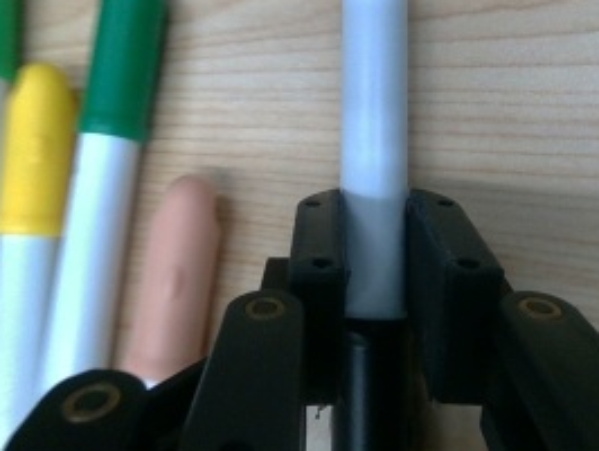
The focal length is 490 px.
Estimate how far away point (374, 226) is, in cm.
9.1
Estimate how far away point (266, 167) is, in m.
0.125
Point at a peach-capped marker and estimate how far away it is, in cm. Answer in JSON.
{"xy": [165, 341], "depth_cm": 11.3}
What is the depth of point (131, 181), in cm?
12.5
